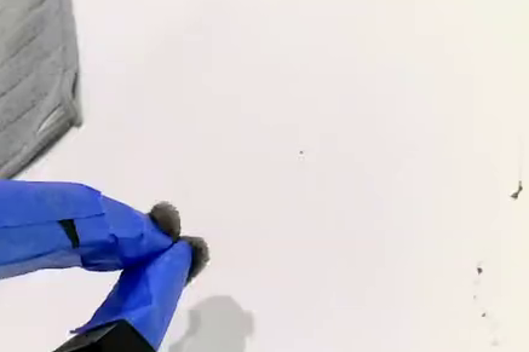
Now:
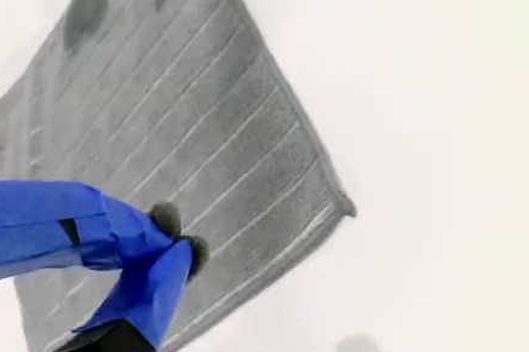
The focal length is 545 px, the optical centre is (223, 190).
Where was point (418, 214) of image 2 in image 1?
[127, 126]
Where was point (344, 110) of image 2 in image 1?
[107, 42]
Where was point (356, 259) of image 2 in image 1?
[68, 165]
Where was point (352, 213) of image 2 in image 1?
[80, 125]
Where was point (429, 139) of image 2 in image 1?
[157, 65]
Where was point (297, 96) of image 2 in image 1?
[77, 29]
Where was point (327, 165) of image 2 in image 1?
[76, 84]
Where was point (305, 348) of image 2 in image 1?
out of view
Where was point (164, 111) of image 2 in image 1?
out of view
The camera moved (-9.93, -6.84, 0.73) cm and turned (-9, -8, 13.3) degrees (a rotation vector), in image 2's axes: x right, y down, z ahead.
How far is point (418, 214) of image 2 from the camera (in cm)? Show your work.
In image 1: (127, 126)
Lens distortion: small
Without the rotation = (127, 126) rotated by (9, 8, -13.3) degrees = (180, 55)
Parallax in x = 180 - 418 = -238 px
Pixels from centre = 180 - 223 = -43 px
Depth = (focal length * move right - pixels from centre * move ahead) / parallax = (545 * (-9.93) - (-43) * 0.73) / (-238) = (-5411.85 - (-31.39)) / (-238) = -5380.46 / (-238) = 22.6 cm
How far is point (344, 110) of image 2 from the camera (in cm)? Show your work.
In image 1: (107, 42)
Lens distortion: small
Without the rotation = (107, 42) rotated by (9, 8, -13.3) degrees = (139, -26)
Parallax in x = 139 - 344 = -205 px
Pixels from centre = 139 - 223 = -84 px
Depth = (focal length * move right - pixels from centre * move ahead) / parallax = (545 * (-9.93) - (-84) * 0.73) / (-205) = (-5411.85 - (-61.32)) / (-205) = -5350.53 / (-205) = 26.1 cm
